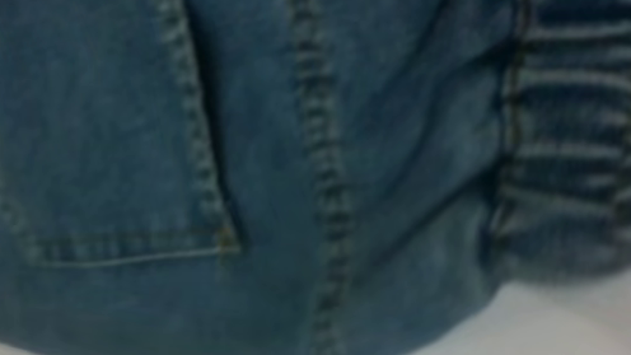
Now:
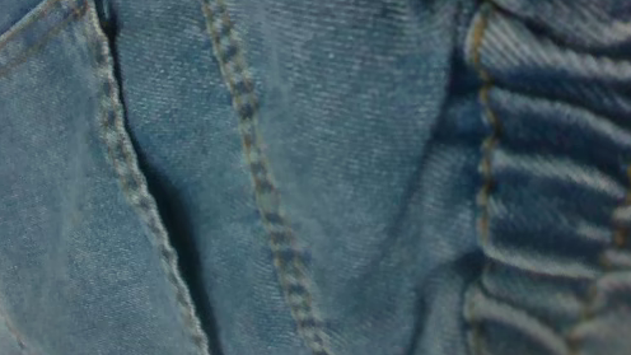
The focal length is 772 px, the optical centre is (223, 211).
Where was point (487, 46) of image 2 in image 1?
out of view
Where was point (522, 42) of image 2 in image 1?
out of view
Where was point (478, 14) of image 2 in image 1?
out of view
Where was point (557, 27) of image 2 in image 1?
out of view
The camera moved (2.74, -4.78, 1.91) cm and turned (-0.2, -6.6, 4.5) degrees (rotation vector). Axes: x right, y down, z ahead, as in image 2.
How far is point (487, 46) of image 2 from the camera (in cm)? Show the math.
Match in image 1: out of view, so can't triangulate
Estimated depth ≈ 12.1 cm
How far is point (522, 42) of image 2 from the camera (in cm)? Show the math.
Match in image 1: out of view, so can't triangulate
Estimated depth ≈ 11.8 cm
